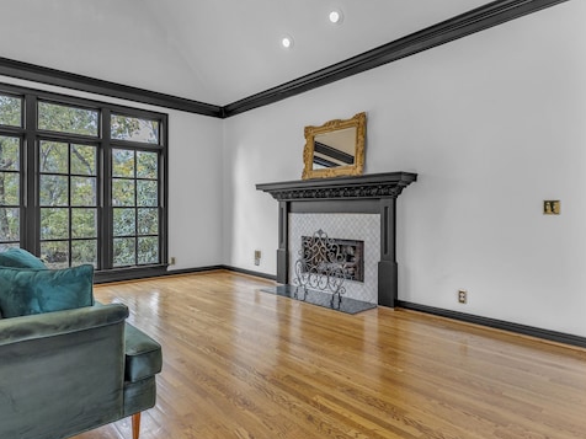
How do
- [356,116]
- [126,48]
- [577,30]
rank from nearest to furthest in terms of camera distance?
1. [577,30]
2. [356,116]
3. [126,48]

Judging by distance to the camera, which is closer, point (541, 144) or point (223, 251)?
point (541, 144)

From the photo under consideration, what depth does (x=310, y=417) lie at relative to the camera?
1980mm

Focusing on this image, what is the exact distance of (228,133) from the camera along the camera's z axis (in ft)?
22.8

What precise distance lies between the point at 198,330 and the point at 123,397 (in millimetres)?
1795

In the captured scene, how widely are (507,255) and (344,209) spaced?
1.86m

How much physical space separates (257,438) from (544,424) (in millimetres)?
1431

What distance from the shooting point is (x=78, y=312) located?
1.49 metres

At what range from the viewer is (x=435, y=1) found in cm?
385

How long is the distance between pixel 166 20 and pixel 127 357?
5613 millimetres

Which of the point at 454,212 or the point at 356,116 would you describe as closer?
the point at 454,212

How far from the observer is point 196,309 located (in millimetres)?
4153

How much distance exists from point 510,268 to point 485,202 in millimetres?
631

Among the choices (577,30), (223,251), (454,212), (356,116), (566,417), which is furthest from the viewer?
(223,251)

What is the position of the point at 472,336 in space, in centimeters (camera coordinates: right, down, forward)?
(153, 101, 340)

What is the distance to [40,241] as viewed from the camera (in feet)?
16.3

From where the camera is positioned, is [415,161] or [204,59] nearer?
[415,161]

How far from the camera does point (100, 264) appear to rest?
5.54m

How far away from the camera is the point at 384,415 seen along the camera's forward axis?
79.6 inches

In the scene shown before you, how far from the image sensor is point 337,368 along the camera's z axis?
8.62ft

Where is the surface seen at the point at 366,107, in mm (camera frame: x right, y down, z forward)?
(862, -1327, 4758)

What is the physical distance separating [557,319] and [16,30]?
6.51m

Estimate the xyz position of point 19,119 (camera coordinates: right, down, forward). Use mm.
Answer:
(-3471, -1260, 4861)
